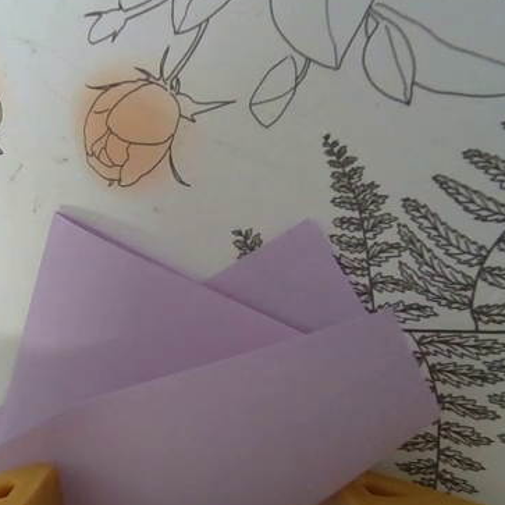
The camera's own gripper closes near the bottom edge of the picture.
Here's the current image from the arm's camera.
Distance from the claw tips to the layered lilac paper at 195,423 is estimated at 2.0cm.
